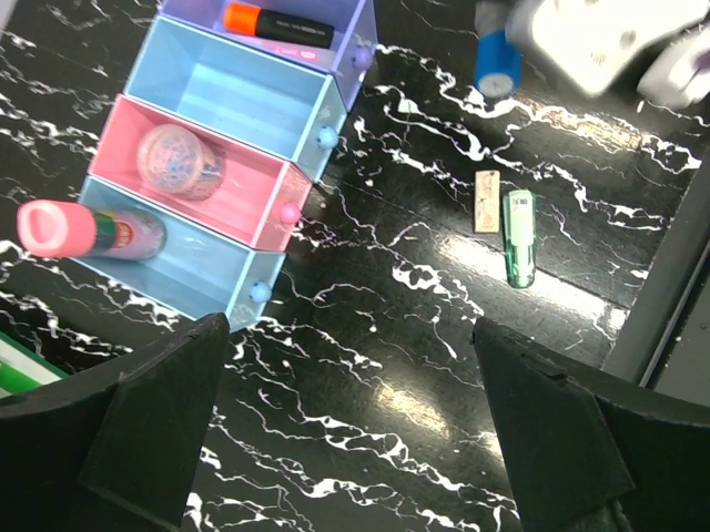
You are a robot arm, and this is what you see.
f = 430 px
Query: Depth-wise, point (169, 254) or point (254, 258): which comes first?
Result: Point (254, 258)
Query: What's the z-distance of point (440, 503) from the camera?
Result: Around 39.0 centimeters
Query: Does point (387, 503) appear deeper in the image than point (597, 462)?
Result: Yes
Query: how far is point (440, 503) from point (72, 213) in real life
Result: Around 39.2 centimeters
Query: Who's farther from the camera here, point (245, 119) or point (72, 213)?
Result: Point (245, 119)
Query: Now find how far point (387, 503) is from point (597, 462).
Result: Around 37.0 centimeters
